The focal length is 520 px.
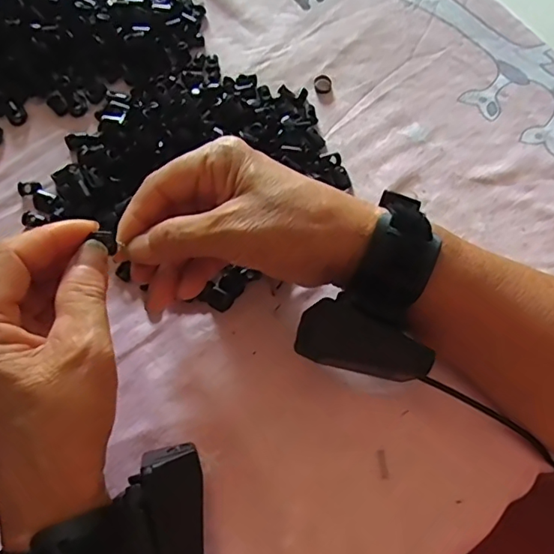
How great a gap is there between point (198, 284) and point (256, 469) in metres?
0.110

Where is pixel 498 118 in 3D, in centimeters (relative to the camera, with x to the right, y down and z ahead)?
(16.0, -11.5, 38.1)

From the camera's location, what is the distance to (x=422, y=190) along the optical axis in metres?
0.362

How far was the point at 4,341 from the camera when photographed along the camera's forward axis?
0.223 m

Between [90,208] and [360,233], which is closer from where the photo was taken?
[360,233]

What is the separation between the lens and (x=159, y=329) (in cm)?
32.2

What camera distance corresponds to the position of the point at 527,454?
294 mm

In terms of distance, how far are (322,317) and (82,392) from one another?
0.417ft

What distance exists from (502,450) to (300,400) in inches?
4.68

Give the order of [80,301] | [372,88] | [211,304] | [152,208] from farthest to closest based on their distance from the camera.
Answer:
[372,88] → [211,304] → [152,208] → [80,301]

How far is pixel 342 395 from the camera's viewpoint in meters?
0.311

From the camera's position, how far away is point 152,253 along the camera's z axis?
10.86 inches

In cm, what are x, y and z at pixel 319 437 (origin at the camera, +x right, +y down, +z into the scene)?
(2.5, 9.4, 30.3)

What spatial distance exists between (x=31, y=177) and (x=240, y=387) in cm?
20.0

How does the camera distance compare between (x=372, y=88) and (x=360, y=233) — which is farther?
(x=372, y=88)

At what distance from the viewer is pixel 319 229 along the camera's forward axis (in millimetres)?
261

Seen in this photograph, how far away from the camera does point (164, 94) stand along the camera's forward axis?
36.8 centimetres

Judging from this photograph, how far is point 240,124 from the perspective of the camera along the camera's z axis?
357 mm

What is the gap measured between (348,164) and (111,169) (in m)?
0.159

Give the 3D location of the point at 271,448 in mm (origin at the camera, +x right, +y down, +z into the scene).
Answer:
(-3, 99, 299)

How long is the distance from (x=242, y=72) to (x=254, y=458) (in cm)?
26.8

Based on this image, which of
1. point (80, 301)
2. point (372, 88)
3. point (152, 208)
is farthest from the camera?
point (372, 88)

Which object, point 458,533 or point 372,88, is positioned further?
point 372,88
